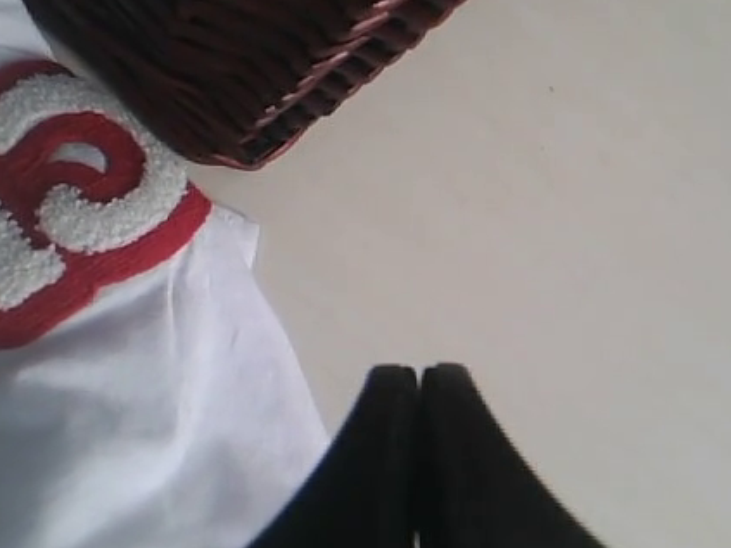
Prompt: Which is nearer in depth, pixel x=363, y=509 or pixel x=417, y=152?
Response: Pixel x=363, y=509, I think.

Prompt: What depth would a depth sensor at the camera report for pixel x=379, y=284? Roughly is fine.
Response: Roughly 356 millimetres.

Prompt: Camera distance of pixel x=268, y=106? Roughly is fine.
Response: The depth is 268 millimetres.

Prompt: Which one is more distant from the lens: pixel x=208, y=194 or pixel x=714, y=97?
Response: I'd go with pixel x=714, y=97.

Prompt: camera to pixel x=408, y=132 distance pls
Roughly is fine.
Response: The camera is 376 millimetres from pixel x=408, y=132.

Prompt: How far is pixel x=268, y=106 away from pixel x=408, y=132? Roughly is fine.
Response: Somewhere around 119 millimetres.

